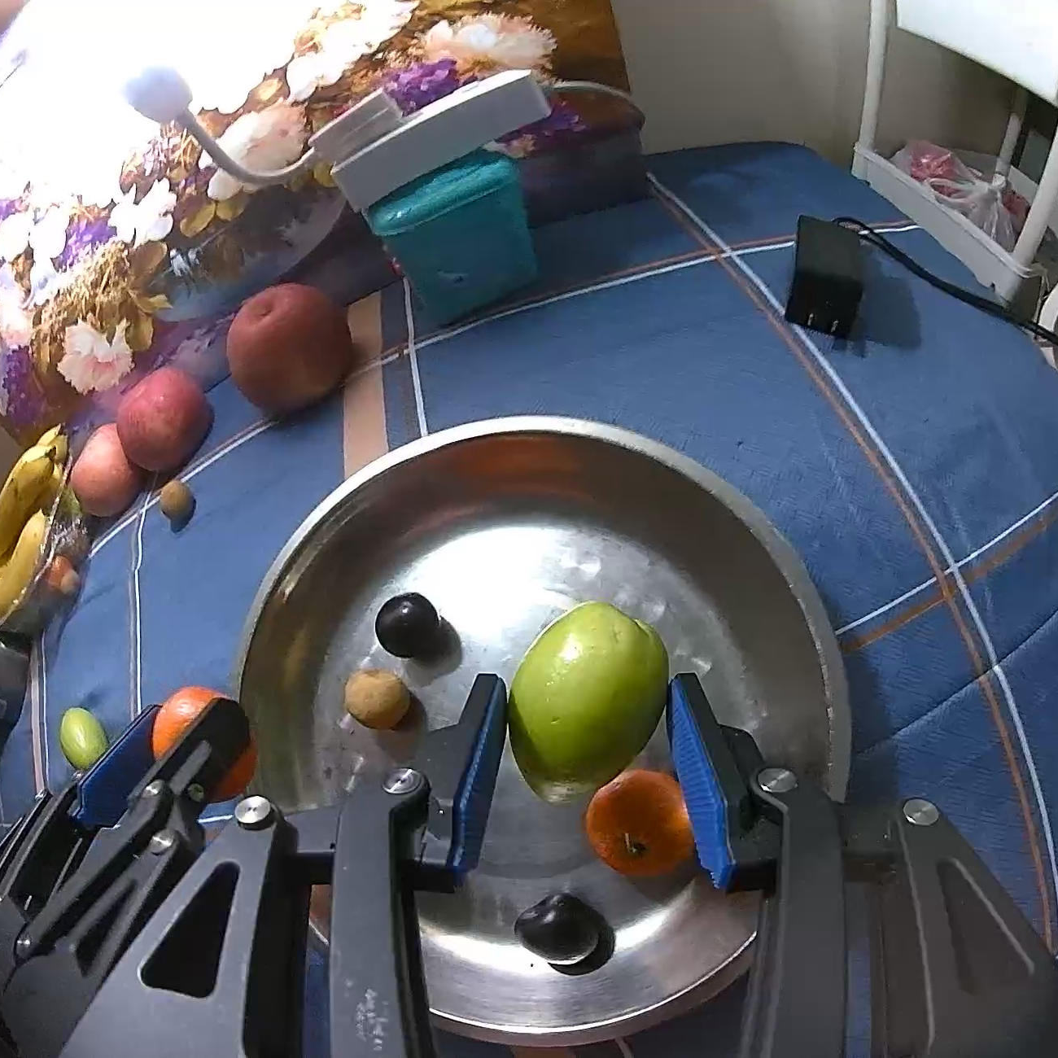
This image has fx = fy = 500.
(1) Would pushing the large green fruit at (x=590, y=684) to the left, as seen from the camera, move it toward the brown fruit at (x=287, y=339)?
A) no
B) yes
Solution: B)
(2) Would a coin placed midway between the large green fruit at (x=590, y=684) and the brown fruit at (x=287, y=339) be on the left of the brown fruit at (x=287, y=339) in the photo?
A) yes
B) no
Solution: B)
